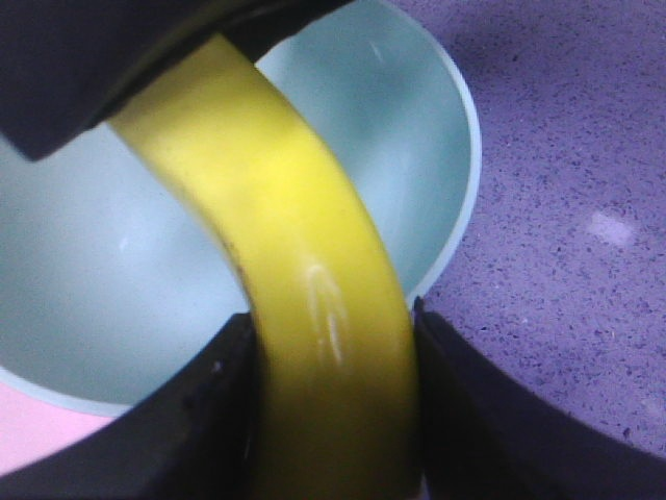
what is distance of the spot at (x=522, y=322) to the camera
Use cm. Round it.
I'd say 25 cm.
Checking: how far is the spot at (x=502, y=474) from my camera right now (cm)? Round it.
I'd say 6 cm.
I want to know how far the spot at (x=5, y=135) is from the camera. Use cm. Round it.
It's 10 cm away.
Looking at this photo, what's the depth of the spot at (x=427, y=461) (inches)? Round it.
It's 4 in away.
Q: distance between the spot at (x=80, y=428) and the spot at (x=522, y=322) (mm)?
approx 204 mm
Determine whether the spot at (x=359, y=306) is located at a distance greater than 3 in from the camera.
yes
